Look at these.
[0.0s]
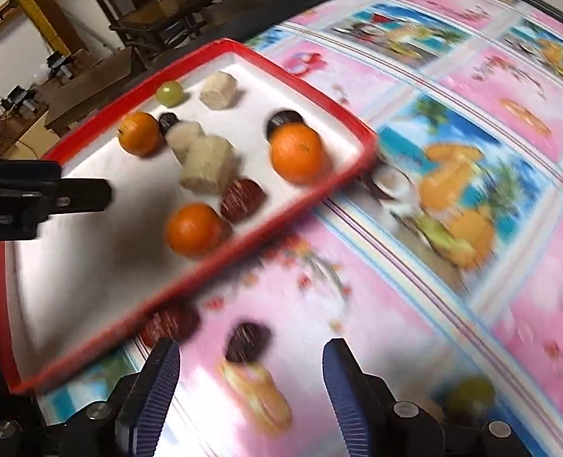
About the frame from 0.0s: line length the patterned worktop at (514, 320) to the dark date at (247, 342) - 0.16 meters.
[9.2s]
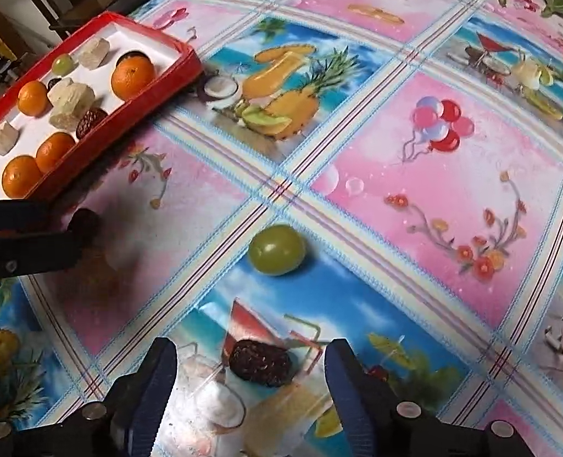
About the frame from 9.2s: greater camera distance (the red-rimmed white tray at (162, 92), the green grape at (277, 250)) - The red-rimmed white tray.
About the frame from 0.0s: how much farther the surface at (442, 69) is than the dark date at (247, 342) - 0.10 meters.
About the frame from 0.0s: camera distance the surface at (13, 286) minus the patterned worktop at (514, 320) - 0.07 meters.
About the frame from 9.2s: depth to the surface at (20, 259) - 0.11 meters.
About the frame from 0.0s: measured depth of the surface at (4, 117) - 1.37 meters.
